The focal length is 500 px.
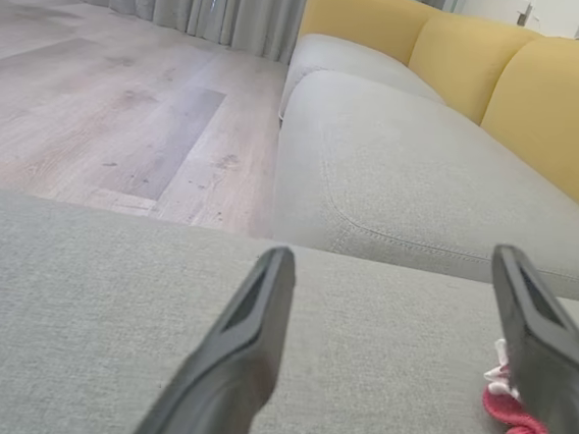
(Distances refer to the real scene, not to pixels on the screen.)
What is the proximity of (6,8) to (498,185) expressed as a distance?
273.0cm

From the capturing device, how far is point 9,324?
0.26 metres

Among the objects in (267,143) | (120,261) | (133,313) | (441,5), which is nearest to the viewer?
(133,313)

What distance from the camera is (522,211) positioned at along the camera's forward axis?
27.22 inches

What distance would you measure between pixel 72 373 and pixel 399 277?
25.4cm

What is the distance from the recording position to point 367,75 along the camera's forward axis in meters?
1.64

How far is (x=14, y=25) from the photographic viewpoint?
7.866 ft

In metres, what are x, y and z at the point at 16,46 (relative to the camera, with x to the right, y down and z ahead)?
(-1.022, -0.652, 2.112)

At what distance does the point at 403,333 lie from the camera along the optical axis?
31.3 centimetres

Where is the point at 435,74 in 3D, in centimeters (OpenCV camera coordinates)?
(64.3, -63.2, 213.2)

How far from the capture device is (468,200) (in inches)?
26.35

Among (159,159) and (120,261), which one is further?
(159,159)

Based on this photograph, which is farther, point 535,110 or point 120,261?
point 535,110

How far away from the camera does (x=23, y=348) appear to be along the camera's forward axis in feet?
0.81

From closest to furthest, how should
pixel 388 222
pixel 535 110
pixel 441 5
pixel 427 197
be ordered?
pixel 388 222, pixel 427 197, pixel 535 110, pixel 441 5

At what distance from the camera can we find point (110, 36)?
2.76 meters

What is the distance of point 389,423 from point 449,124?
1037 millimetres

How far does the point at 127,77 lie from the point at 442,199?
5.872ft

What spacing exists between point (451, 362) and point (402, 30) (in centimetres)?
261.4

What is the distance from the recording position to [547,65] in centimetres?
126.4

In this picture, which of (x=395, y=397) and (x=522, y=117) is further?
(x=522, y=117)

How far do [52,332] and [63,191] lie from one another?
1004mm

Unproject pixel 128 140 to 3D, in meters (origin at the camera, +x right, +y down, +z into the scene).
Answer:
(-0.449, -0.221, 1.546)
